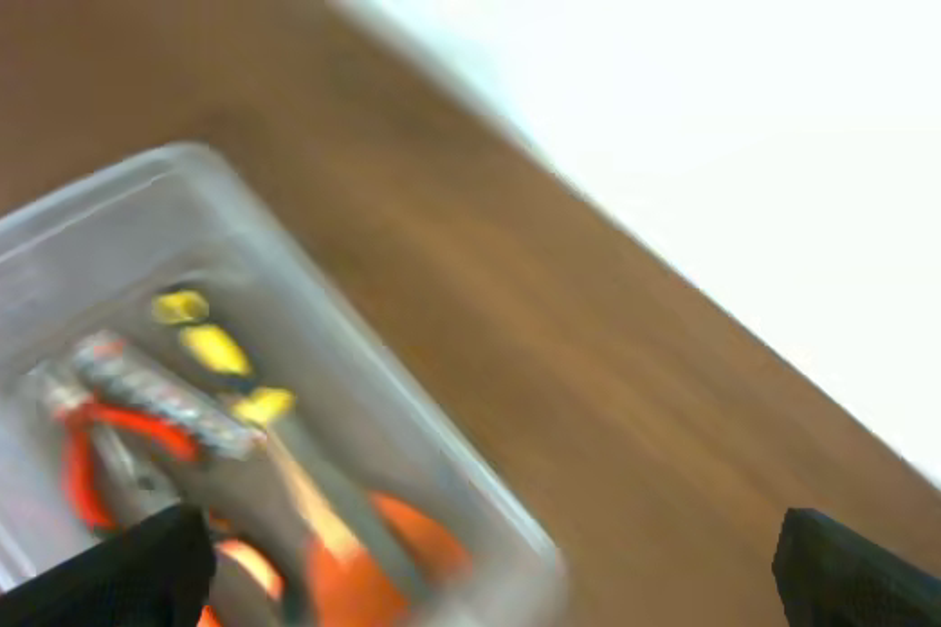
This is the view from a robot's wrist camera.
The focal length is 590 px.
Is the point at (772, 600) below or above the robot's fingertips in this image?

below

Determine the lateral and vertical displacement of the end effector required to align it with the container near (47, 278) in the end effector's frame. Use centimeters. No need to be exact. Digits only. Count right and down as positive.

(-29, 6)

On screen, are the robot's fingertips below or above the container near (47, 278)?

below

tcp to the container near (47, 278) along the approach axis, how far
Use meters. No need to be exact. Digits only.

0.28

